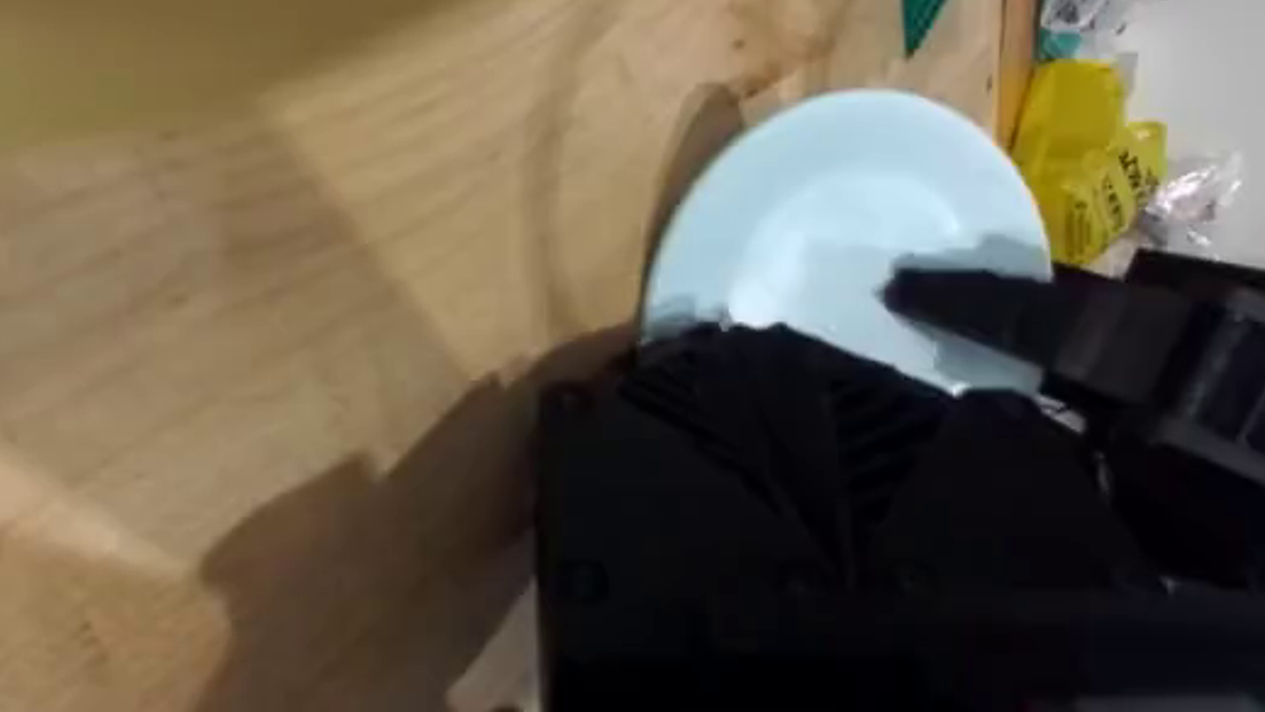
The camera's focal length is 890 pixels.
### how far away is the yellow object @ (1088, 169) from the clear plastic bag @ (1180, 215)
~489 mm

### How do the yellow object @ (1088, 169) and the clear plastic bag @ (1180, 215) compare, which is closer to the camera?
I'd say the yellow object.

